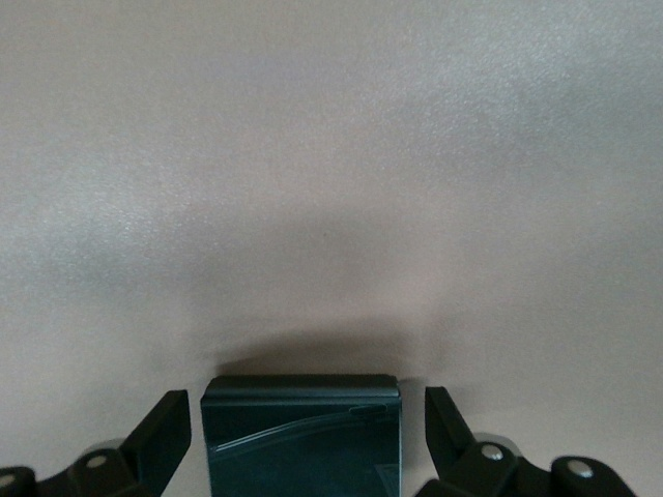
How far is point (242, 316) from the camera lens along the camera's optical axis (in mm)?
154

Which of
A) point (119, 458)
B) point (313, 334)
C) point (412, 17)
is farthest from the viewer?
point (313, 334)

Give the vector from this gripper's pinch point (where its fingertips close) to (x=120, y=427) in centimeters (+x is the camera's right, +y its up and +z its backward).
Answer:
(-7.8, -1.4, -0.2)

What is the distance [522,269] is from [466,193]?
0.04 m

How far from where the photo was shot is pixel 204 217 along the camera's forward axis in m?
0.15

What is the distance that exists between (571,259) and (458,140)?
60mm

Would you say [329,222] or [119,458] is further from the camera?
[329,222]

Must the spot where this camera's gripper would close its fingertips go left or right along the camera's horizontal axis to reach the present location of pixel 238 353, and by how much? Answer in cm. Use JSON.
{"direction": "left", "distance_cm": 2.7}

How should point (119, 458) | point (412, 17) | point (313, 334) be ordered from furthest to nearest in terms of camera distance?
point (313, 334)
point (412, 17)
point (119, 458)

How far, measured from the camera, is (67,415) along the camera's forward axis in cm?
16.6

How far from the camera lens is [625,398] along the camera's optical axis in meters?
0.15

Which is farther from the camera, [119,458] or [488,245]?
[488,245]

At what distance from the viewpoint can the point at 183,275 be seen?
0.15m

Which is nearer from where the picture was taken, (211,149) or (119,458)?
(119,458)

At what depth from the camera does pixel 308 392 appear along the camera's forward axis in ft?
0.48

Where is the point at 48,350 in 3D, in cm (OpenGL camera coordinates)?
(-11.6, -4.1, -16.1)

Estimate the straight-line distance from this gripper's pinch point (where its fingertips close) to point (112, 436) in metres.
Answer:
0.08

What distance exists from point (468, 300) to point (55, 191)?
6.28 inches

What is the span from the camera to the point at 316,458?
0.15 m

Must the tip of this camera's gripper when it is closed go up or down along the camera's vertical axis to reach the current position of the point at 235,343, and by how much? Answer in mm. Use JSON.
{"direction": "up", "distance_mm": 23}

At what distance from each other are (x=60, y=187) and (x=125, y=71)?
1.95 inches

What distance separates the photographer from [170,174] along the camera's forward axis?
14.6 centimetres

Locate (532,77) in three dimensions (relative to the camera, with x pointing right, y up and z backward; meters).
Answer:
(0.067, 0.058, -0.134)

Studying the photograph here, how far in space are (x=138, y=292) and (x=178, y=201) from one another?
0.04 m

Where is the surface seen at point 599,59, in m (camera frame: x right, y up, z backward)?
(0.088, 0.063, -0.132)

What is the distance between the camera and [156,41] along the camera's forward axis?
13.7 centimetres

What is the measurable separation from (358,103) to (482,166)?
1.90 inches
